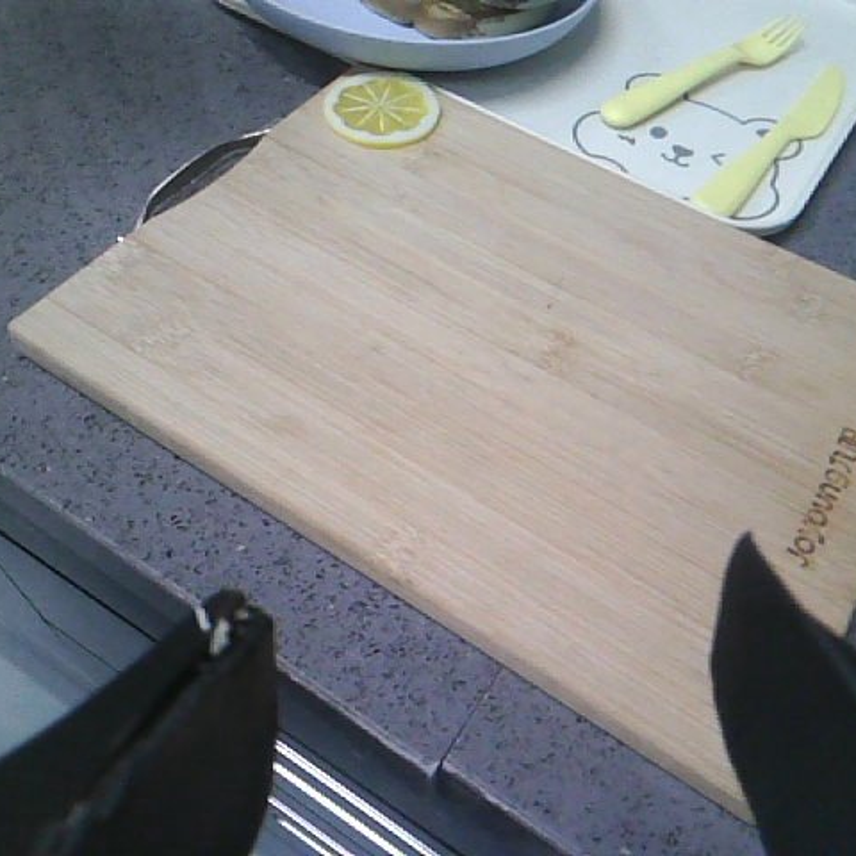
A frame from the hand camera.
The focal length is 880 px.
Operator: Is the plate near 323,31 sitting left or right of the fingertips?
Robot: Hmm, left.
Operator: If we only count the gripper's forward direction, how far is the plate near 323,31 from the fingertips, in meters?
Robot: Roughly 0.398m.
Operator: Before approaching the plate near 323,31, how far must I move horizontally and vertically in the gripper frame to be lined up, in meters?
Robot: Go 0.082m left and 0.093m up.
